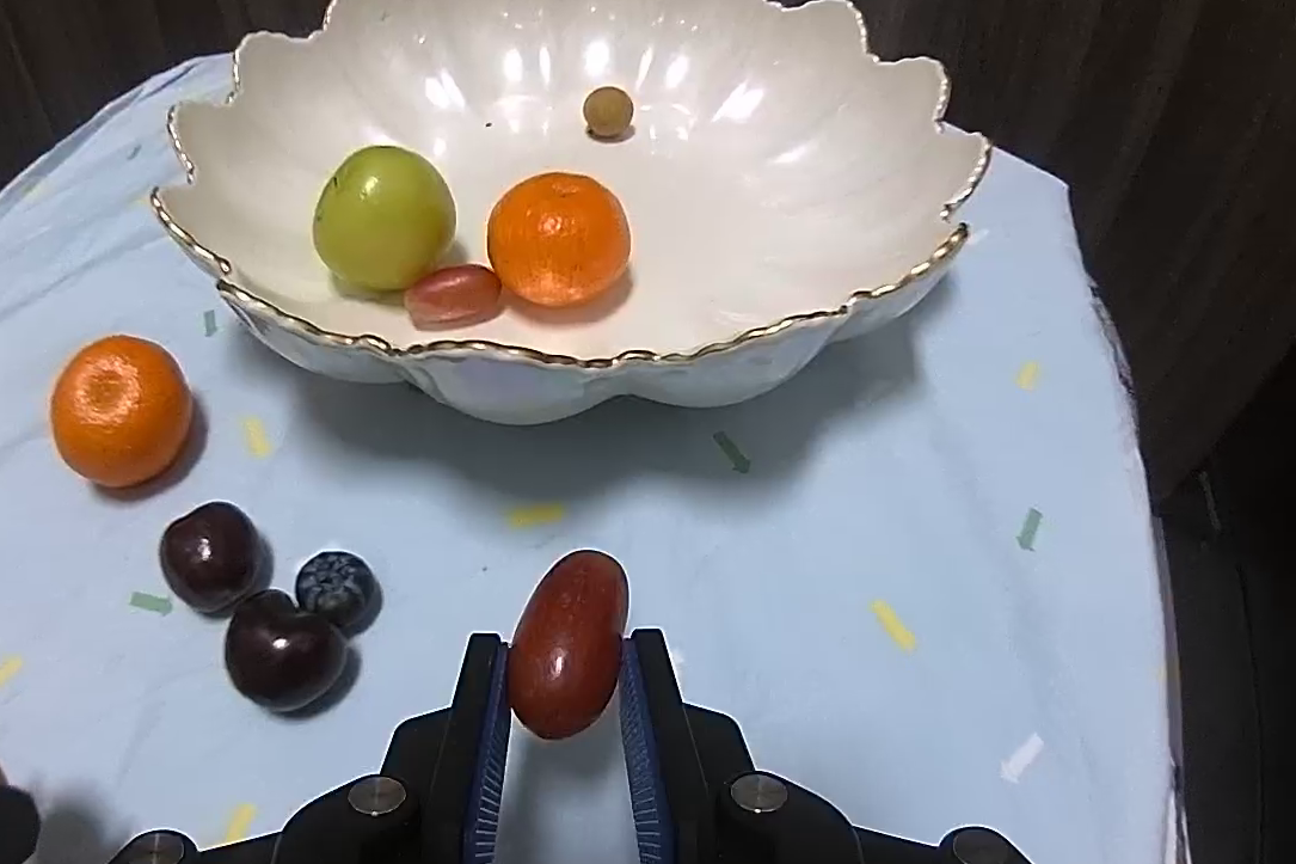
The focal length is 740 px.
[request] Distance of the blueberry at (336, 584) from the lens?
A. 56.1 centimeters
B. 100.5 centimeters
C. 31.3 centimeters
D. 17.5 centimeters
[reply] D
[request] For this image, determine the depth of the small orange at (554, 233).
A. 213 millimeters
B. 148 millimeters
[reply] A
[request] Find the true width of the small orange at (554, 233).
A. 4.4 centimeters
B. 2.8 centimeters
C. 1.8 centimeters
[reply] A
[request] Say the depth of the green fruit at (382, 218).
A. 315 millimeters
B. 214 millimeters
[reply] B
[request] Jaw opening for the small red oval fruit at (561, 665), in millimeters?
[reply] 18 millimeters
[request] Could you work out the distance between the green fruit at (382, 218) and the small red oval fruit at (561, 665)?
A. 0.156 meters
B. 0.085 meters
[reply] A
